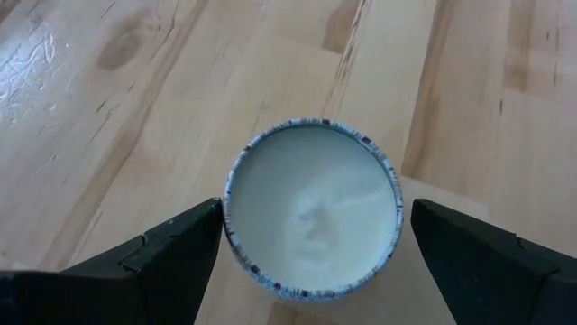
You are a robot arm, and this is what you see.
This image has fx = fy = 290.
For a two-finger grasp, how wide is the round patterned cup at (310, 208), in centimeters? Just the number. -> 6.1
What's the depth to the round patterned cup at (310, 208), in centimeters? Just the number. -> 10.5
